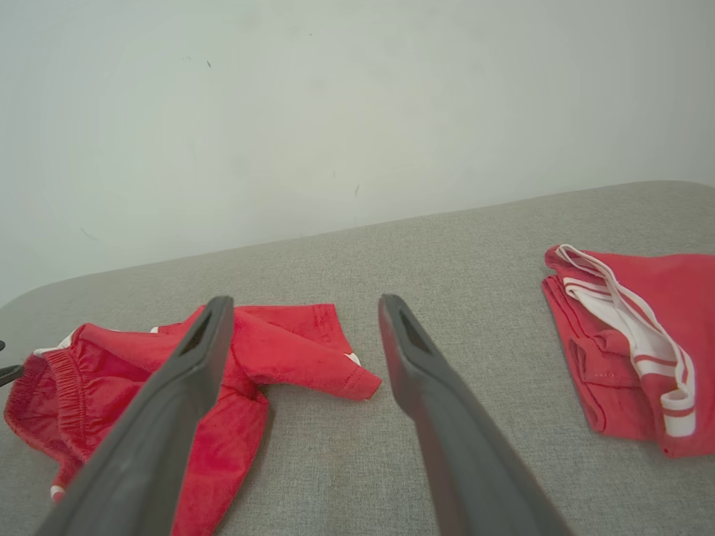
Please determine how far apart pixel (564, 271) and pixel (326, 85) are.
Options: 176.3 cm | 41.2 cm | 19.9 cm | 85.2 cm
41.2 cm
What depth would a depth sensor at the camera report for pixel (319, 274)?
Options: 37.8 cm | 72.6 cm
37.8 cm
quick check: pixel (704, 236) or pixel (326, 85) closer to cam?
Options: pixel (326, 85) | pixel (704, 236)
pixel (704, 236)
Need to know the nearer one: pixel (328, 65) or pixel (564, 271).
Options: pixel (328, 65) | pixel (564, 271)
pixel (564, 271)
